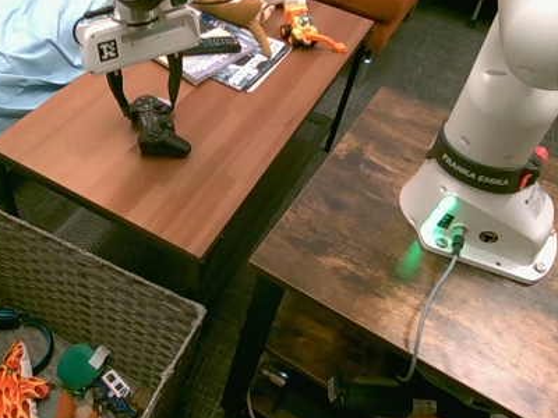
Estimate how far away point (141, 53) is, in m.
0.88
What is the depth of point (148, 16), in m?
0.82
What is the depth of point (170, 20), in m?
0.87
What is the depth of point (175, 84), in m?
0.95
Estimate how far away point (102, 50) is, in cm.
84.2
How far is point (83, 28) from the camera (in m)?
0.82
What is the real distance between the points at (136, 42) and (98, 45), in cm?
6.2
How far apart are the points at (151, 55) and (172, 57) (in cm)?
4.4
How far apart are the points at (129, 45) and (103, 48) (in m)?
0.04
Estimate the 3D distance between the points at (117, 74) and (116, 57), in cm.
3.2
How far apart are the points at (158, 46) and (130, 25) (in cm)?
6.3
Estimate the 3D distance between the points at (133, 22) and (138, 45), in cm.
4.0
